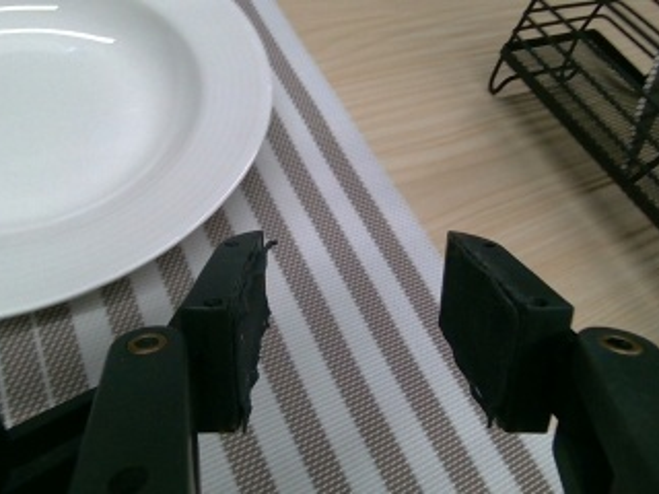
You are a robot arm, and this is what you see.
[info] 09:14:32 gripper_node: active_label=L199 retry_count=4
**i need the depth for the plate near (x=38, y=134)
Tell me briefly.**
From the viewpoint of this photo, the plate near (x=38, y=134) is 19.0 cm away.

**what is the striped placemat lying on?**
the striped placemat is lying on a light wood-look surface.

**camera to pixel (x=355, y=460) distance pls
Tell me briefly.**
Along the camera's viewing axis, pixel (x=355, y=460) is 15.5 cm out.

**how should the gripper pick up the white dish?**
grip it gently by the rim and keep it level so it doesn't slip or chip.

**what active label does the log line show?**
the log line shows the active label as L199.

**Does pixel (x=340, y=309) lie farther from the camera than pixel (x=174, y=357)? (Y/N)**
Y

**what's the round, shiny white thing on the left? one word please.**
plate

